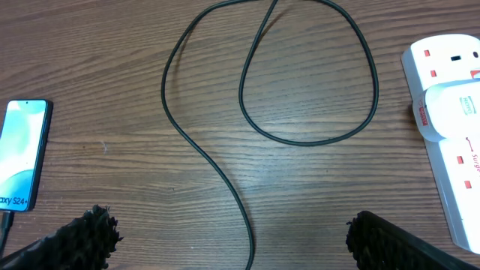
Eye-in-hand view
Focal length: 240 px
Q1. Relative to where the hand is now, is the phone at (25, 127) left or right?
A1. left

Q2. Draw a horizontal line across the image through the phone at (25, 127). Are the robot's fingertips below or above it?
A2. below

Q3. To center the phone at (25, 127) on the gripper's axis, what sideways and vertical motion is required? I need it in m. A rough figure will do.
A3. left: 0.31 metres; down: 0.07 metres

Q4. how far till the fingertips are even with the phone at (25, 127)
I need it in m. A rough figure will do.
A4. 0.24 metres

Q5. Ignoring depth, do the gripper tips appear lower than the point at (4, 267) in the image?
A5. no

